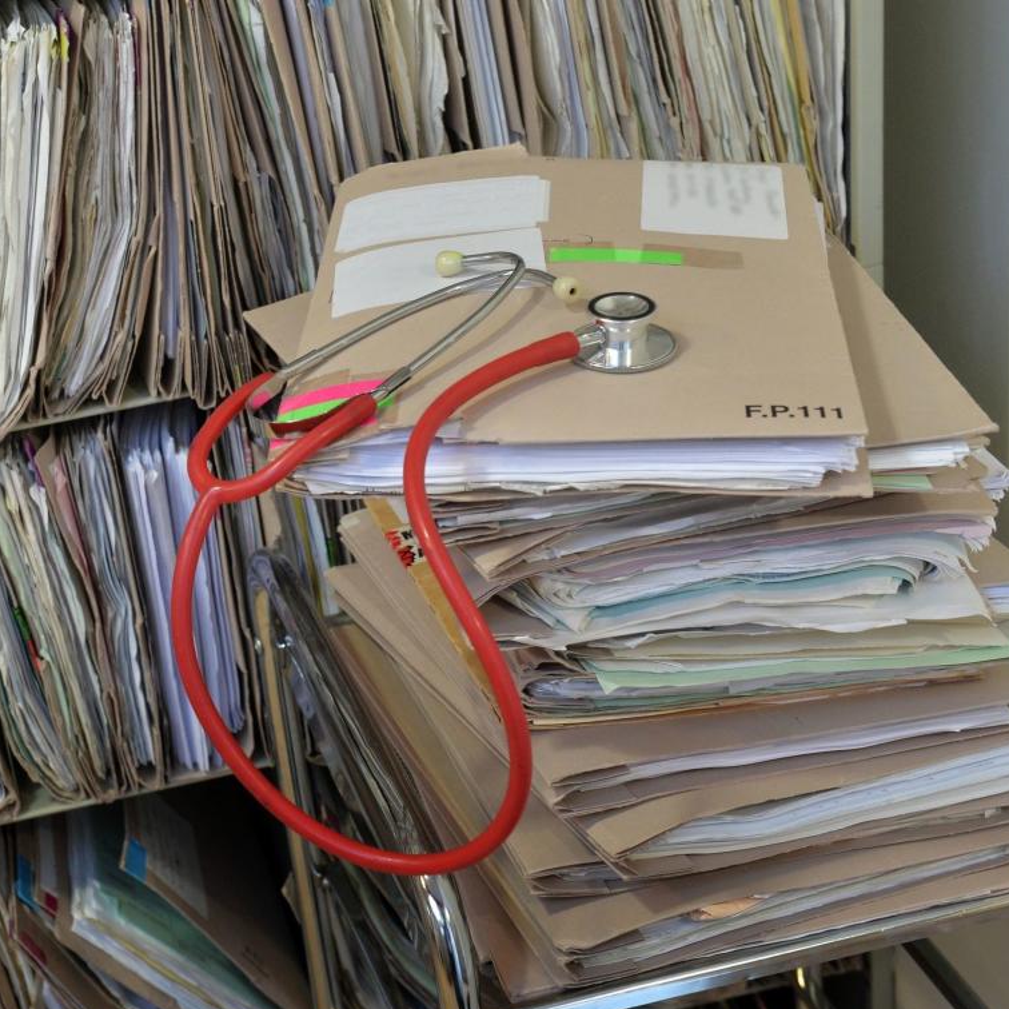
- will need to grip the red stethoscope at (582, 347), how wide is it
(Unit: centimetres)
- 17.9 cm.
- Report the point-to-point distance between the stethoscope chest piece at (623, 335) and the red stethoscope at (582, 347). (Unit: centimetres)
- 2.0 cm.
- What's the minimum gripper opening that fits around the stethoscope chest piece at (623, 335)? (Unit: centimetres)
- 4.5 cm.
- Report the depth value at the metal binaural tubing at (427, 302). (Unit: centimetres)
- 118.0 cm.
- Let me know the length of the small white paper slip at (442, 211). (Unit: centimetres)
- 11.1 cm.
- Report the depth value at the small white paper slip at (442, 211). (Unit: centimetres)
- 126.7 cm.
